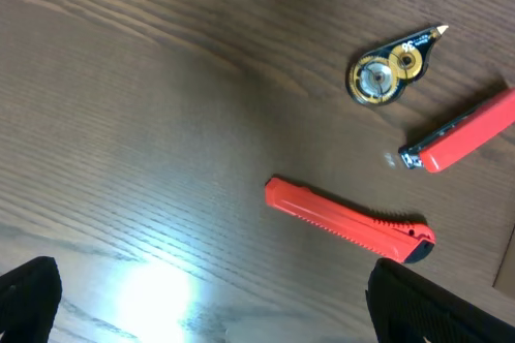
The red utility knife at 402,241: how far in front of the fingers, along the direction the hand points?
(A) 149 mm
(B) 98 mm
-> A
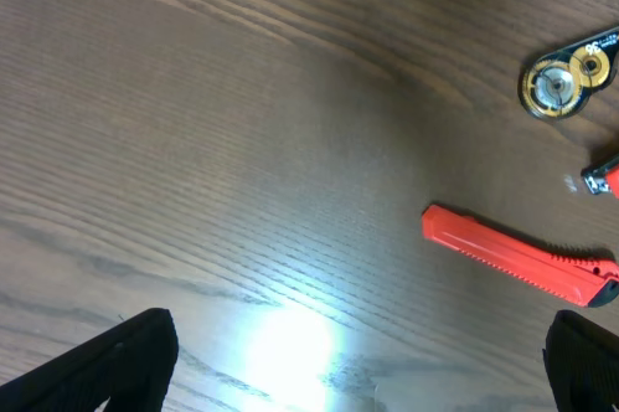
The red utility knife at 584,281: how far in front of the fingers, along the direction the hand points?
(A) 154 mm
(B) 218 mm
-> A
